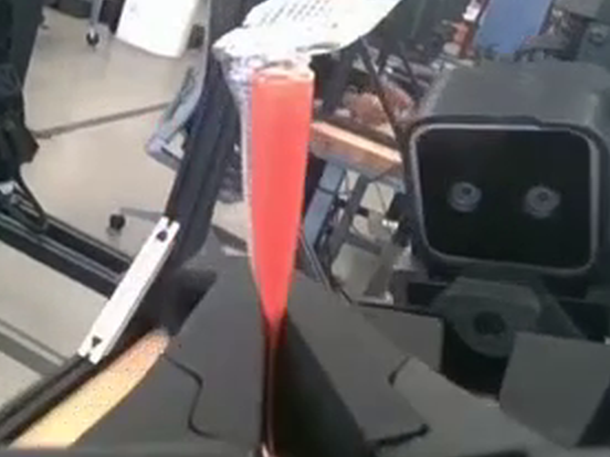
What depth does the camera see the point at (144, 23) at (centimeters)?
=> Around 458.1cm.
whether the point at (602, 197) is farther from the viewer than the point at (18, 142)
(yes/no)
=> No.
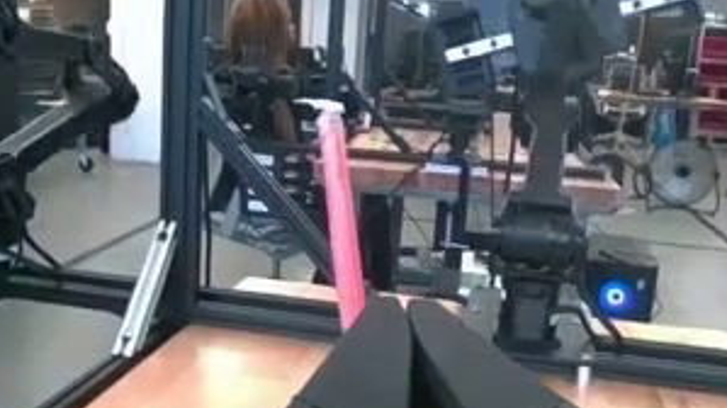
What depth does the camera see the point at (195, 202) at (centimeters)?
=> Around 85.9cm.
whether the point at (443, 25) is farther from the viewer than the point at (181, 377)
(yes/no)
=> No.
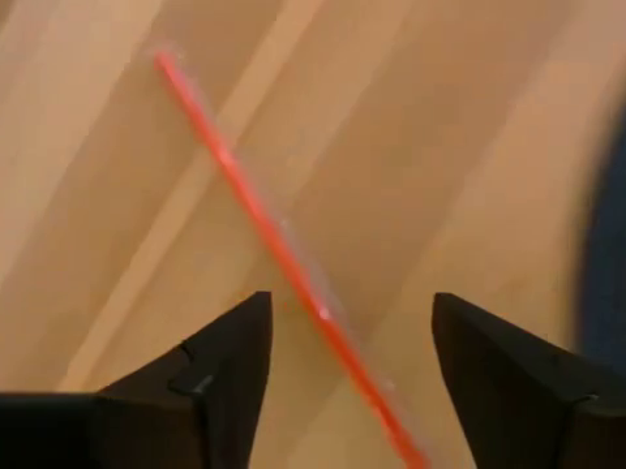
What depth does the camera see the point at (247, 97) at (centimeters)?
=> Around 16.8cm.
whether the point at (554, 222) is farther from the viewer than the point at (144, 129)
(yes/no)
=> No.
